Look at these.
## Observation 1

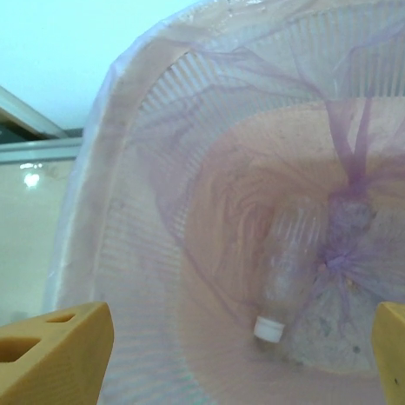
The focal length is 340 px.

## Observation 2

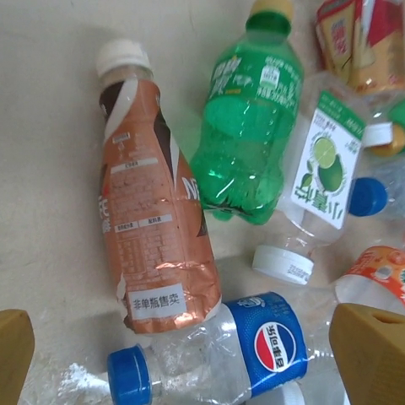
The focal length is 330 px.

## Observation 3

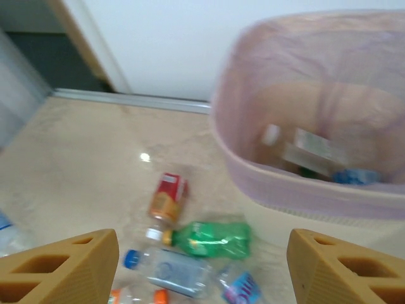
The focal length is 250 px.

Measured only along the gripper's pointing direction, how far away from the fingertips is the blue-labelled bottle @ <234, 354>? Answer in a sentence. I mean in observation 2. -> The axial distance from the jaws to the blue-labelled bottle @ <234, 354> is 61 millimetres.
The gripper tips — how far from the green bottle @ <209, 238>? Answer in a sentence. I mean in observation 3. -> The green bottle @ <209, 238> is located 354 millimetres from the end effector's fingertips.
